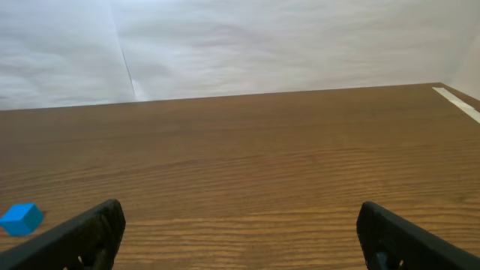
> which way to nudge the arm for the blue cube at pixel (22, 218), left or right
left
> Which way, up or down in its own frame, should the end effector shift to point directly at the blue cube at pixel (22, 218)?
down
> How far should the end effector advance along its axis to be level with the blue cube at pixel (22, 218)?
~13.3cm
